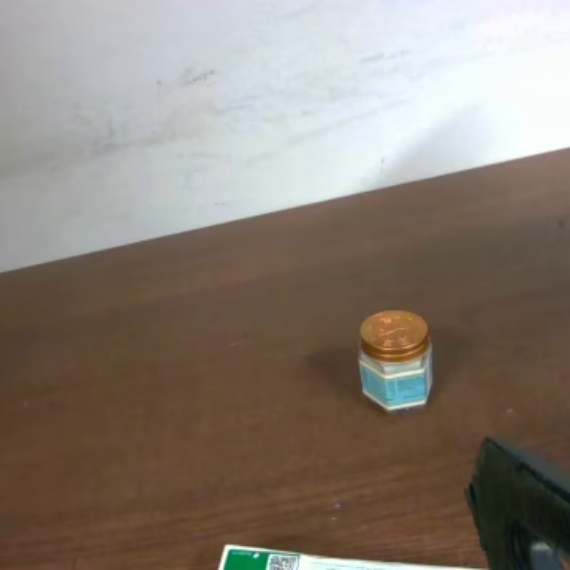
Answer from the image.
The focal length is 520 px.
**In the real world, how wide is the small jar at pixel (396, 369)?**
Around 4 centimetres, I'd say.

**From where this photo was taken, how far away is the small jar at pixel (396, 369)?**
I'd say 30 centimetres.

